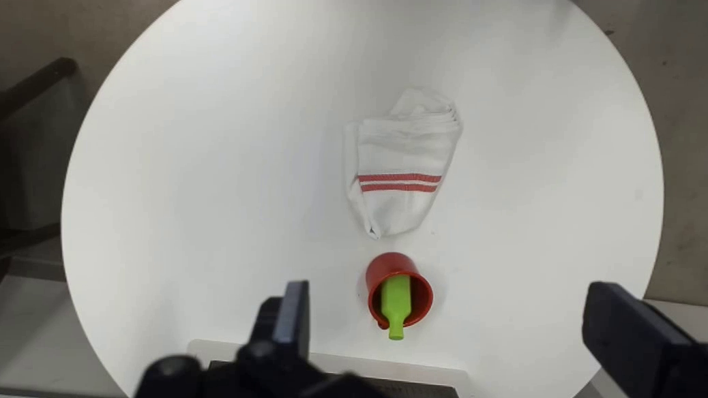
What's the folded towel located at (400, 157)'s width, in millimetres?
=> about 182 millimetres
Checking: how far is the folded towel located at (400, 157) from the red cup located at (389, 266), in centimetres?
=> about 15.6 centimetres
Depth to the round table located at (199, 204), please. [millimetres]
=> about 719 millimetres
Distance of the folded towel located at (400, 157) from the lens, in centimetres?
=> about 68.1 centimetres
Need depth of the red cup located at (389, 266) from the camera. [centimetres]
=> about 72.2 centimetres
